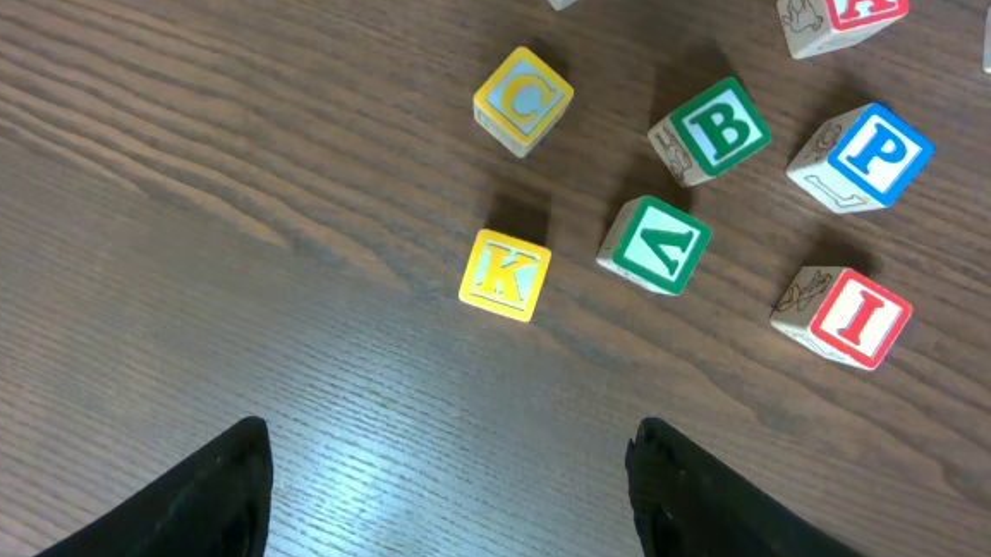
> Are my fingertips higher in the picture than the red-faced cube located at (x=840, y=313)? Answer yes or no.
no
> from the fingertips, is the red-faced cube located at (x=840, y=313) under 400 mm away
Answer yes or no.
yes
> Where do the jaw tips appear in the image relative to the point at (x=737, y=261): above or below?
below
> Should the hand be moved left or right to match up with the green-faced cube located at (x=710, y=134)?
right
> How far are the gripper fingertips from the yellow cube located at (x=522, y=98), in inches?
6 in
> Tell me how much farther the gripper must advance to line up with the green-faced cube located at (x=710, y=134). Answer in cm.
14 cm
